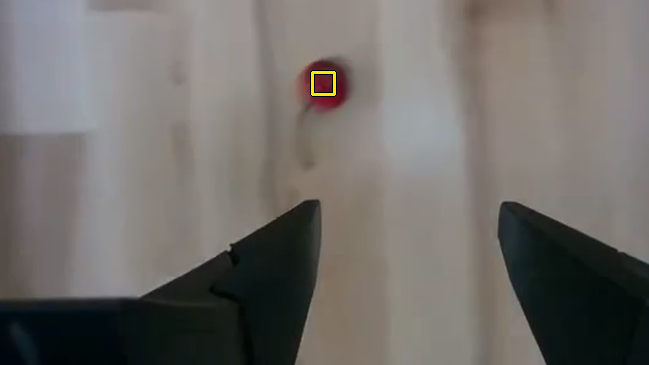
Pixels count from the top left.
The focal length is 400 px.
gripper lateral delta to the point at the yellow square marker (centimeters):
left: 3.3
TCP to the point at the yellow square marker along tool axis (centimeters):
7.9
